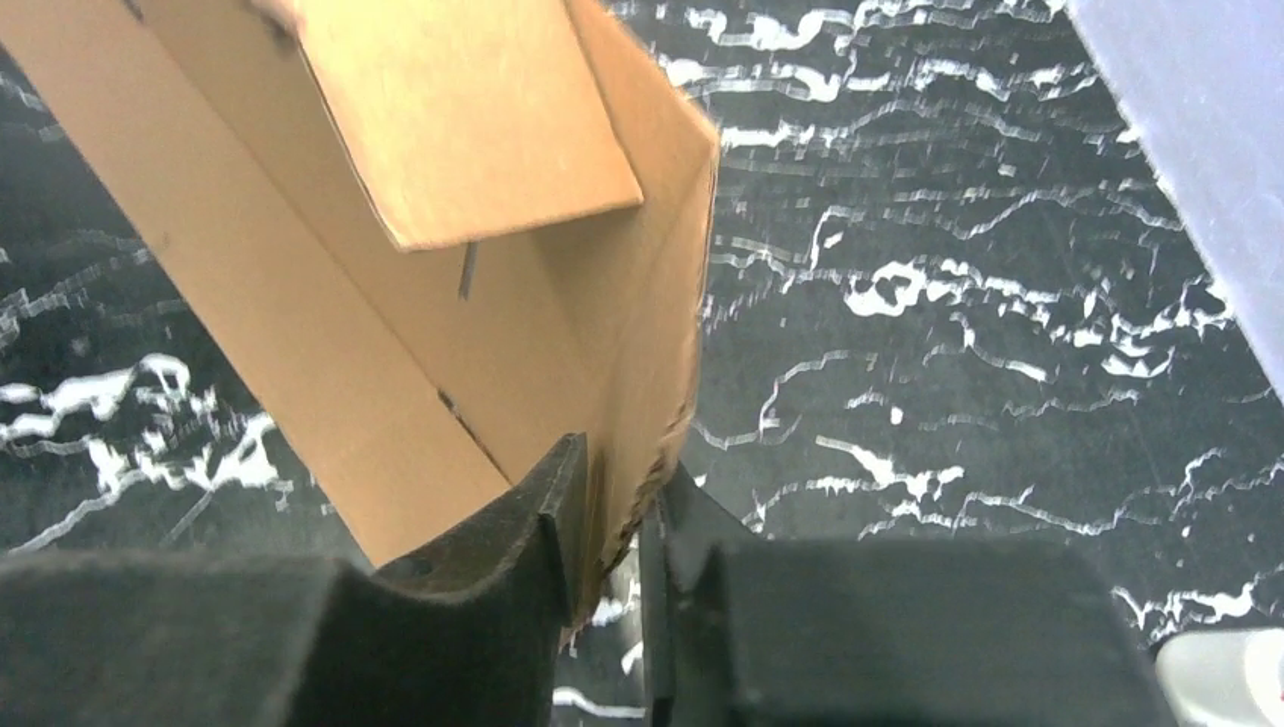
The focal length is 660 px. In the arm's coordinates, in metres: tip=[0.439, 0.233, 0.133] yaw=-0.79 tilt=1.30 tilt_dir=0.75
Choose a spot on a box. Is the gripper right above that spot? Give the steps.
Box: at (408, 173)
Going straight down, the gripper lands at: (608, 447)
Gap right in the picture ≈ -0.035 m
Gap up in the picture ≈ 0.025 m
Picture right, in the arm's axes = (cos(yaw), sin(yaw)) = (cos(-0.79), sin(-0.79)) = (0.704, -0.710)
Picture up, in the arm's axes = (-sin(yaw), cos(yaw)) = (0.710, 0.704)
Move = gap right × picture right + gap up × picture up = -0.035 × (0.704, -0.710) + 0.025 × (0.710, 0.704) = (-0.007, 0.042) m
Target = tip + move = (0.439, 0.233) + (-0.007, 0.042) = (0.432, 0.275) m
Length of the move = √((-0.007)² + 0.042²) = 0.043 m
Lined up (within 0.02 m)? 0.043 ≥ 0.02, so no
